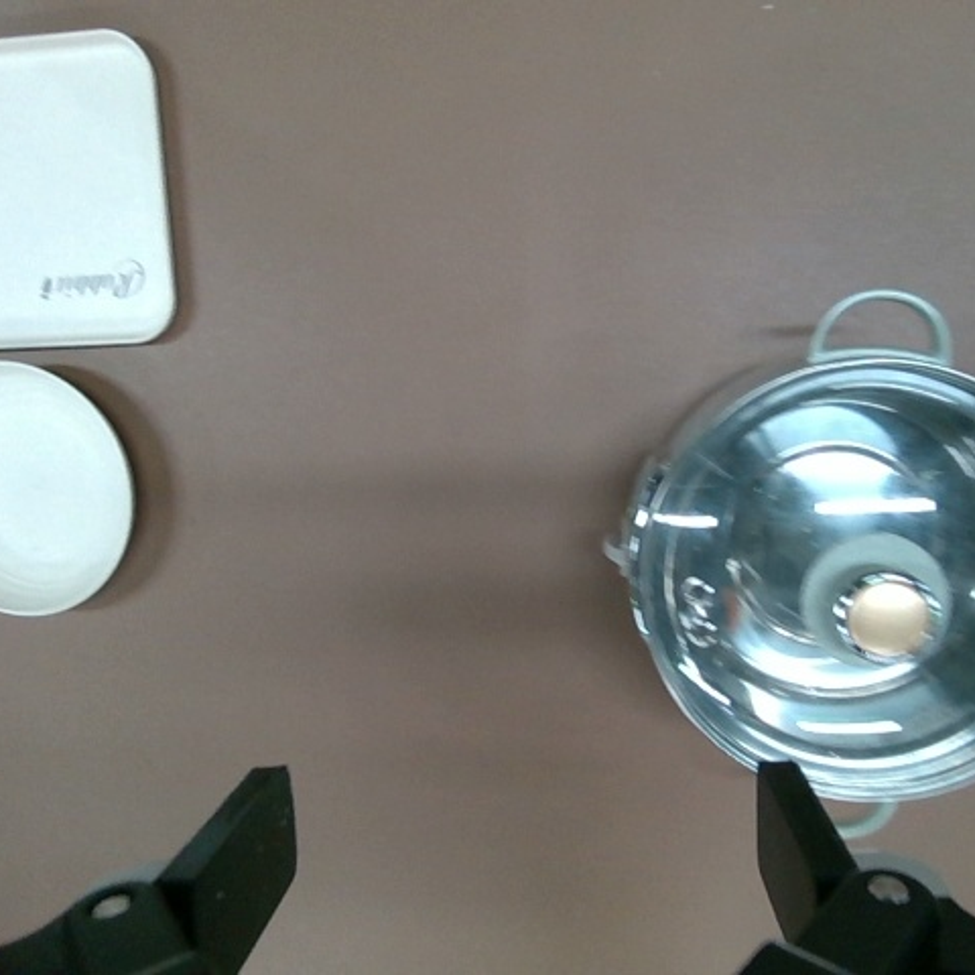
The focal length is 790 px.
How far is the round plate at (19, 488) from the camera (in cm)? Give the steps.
True size ≈ 19.7 cm
Opposite edges: (29, 366), (29, 616)
Size in the image = 616 - 366 = 250 px
Depth = focal length × true size / size in the image = 790 × 19.7 / 250 = 62.3 cm
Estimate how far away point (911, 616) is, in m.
0.365
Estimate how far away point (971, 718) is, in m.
0.442
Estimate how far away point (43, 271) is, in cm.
59.8
